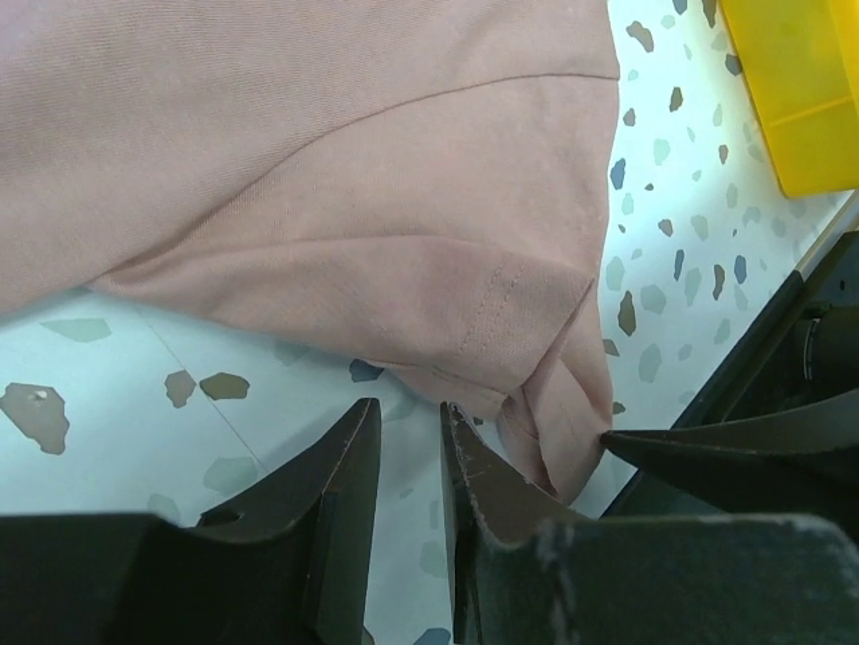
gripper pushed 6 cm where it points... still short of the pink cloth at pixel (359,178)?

yes

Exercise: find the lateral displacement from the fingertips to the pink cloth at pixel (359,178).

0.7 in to the left

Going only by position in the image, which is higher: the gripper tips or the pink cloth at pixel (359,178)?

the pink cloth at pixel (359,178)

